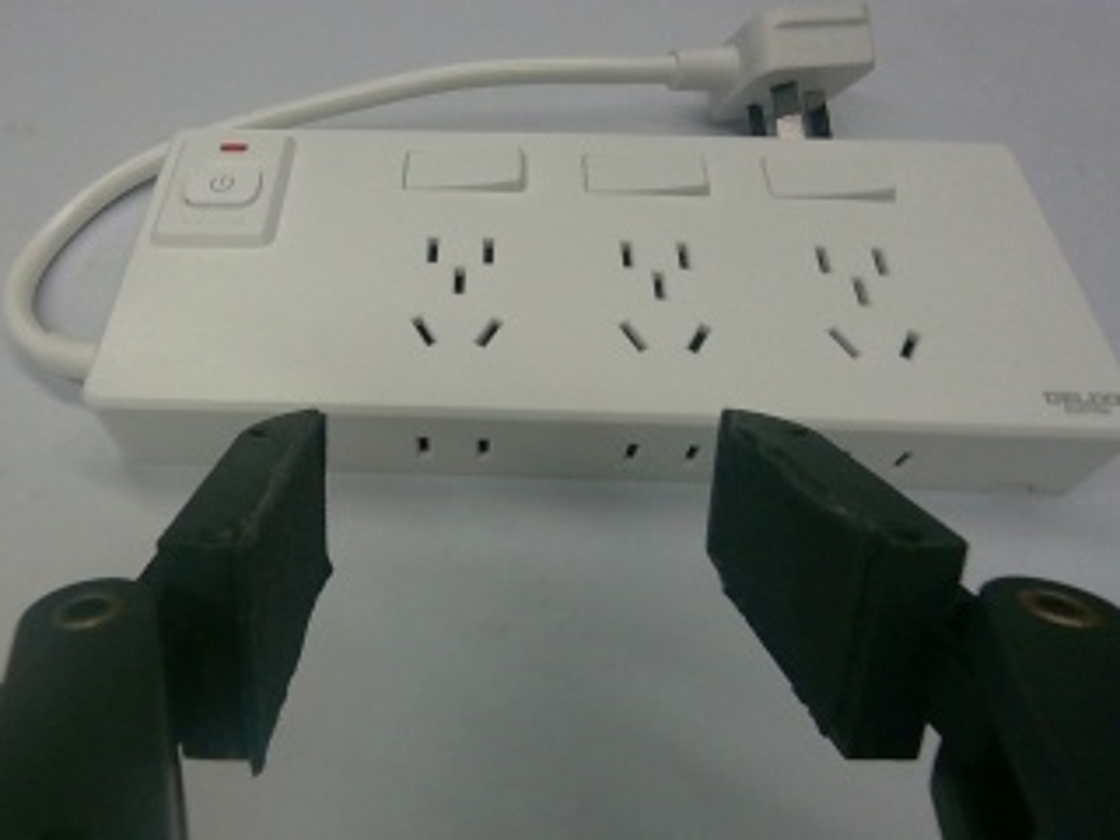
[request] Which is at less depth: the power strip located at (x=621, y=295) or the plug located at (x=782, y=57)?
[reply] the power strip
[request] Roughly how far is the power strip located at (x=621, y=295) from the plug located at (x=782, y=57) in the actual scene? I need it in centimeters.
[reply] 8.8 centimeters
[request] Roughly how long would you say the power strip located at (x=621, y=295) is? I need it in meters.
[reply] 0.251 meters
